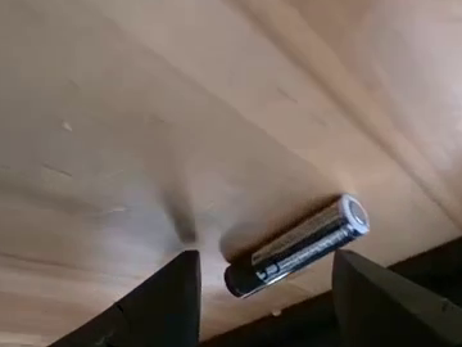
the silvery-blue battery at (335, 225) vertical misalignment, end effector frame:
up by 0.013 m
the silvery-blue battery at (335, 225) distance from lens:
0.102 m
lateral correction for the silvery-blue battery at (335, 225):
right
